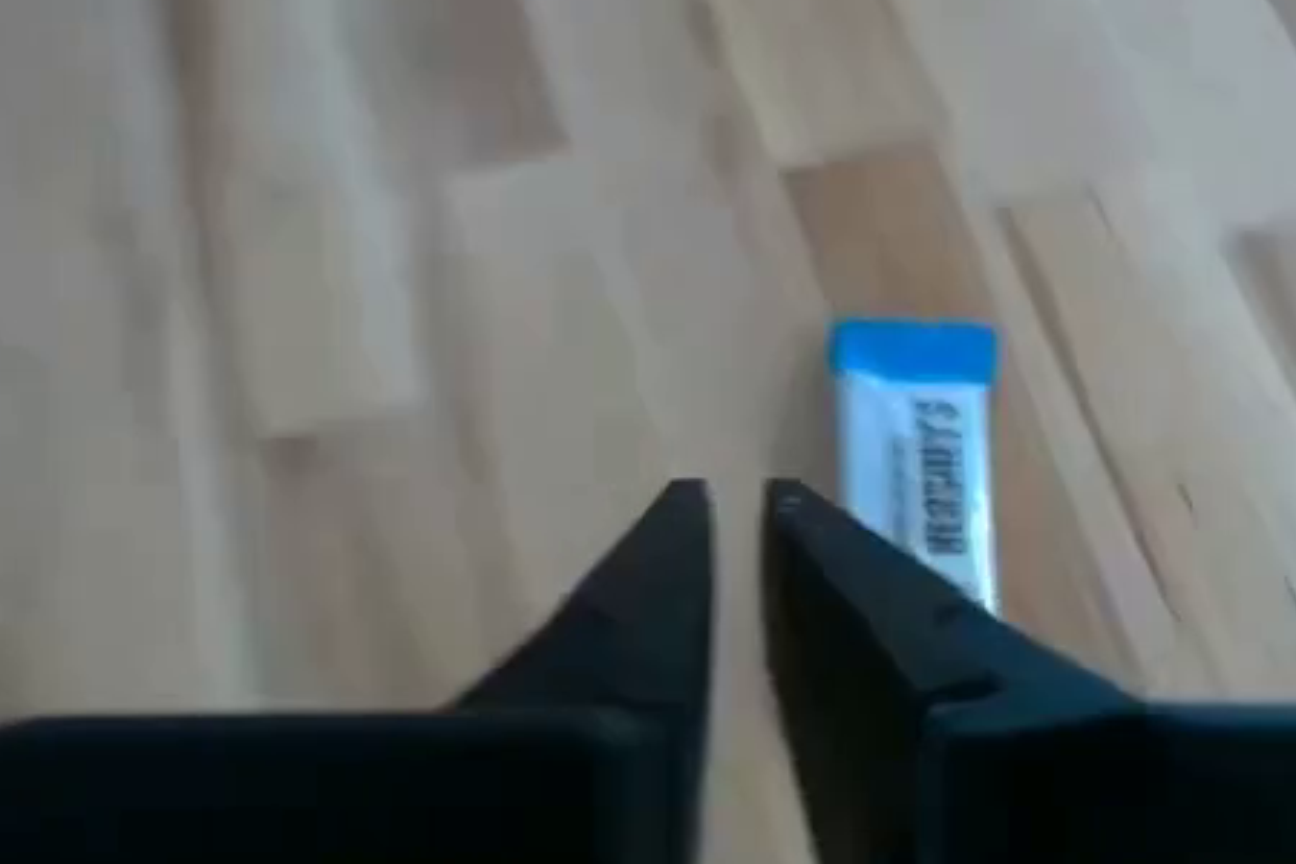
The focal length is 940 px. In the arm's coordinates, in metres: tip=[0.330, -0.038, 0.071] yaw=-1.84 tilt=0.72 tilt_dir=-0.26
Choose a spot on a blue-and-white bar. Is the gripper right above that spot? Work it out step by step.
Blue-and-white bar: at (914, 462)
Going straight down, the gripper lands at: (715, 596)
Error right in the image ≈ 0.040 m
Error up in the image ≈ 0.025 m
Image right, in the arm's axes = (cos(yaw), sin(yaw)) = (cos(-1.84), sin(-1.84)) = (-0.266, -0.964)
Image up, in the arm's axes = (-sin(yaw), cos(yaw)) = (0.964, -0.266)
Move = error right × image right + error up × image up = 0.040 × (-0.266, -0.964) + 0.025 × (0.964, -0.266) = (0.013, -0.045) m
New position = tip + move = (0.330, -0.038) + (0.013, -0.045) = (0.343, -0.083) m
Length of the move = √(0.013² + (-0.045)²) = 0.047 m
Lined up (within 0.02 m)? 0.047 ≥ 0.02, so no
